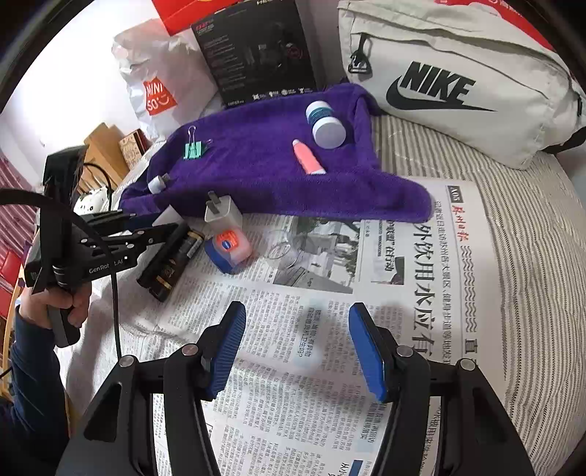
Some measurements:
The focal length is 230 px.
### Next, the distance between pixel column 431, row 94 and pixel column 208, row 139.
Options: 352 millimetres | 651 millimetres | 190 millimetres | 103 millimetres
352 millimetres

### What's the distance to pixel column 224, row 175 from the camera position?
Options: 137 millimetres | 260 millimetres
260 millimetres

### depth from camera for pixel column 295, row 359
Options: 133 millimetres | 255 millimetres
133 millimetres

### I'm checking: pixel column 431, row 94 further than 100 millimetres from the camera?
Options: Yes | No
Yes

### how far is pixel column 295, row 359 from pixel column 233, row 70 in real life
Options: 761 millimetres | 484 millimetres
484 millimetres

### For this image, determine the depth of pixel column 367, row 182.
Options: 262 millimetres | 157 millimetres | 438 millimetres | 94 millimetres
157 millimetres

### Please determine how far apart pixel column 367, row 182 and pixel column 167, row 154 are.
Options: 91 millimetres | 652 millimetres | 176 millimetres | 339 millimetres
339 millimetres

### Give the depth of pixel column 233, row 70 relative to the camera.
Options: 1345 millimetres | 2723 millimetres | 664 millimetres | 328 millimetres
328 millimetres

